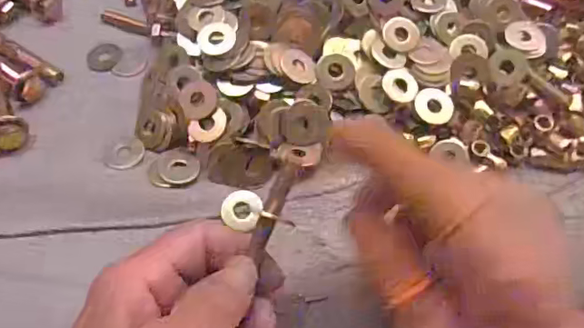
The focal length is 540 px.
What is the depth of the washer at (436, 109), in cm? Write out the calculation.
Edges: (413, 106), (454, 106)
Actual size ≈ 2.2 cm
Size in the image = 454 − 413 = 41 px
Depth = focal length × actual size / size in the image = 540 × 2.2 / 41 = 29.0 cm
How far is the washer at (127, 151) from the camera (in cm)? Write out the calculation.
Edges: (105, 153), (145, 153)
Actual size ≈ 2.1 cm
Size in the image = 145 − 105 = 40 px
Depth = focal length × actual size / size in the image = 540 × 2.1 / 40 = 28.4 cm
